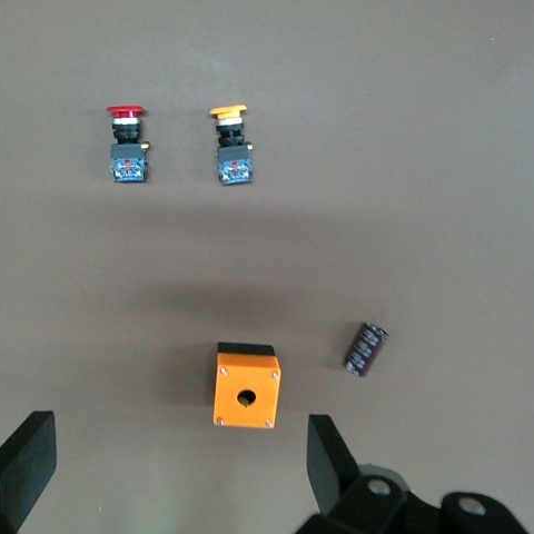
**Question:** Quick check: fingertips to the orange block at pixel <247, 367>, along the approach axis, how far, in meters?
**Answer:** 0.314m

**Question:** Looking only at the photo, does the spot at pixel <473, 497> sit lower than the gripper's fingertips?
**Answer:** yes

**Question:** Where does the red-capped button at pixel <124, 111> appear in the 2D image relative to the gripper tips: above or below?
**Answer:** above

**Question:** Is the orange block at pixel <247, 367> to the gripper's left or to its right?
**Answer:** right

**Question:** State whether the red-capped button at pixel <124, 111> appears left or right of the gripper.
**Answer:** left

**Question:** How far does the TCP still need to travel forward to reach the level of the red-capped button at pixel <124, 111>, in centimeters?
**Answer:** 30.1cm

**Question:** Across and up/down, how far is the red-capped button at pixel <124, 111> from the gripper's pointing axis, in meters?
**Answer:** left by 0.079m / up by 0.187m

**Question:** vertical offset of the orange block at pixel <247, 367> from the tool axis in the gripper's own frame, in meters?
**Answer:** down by 0.089m

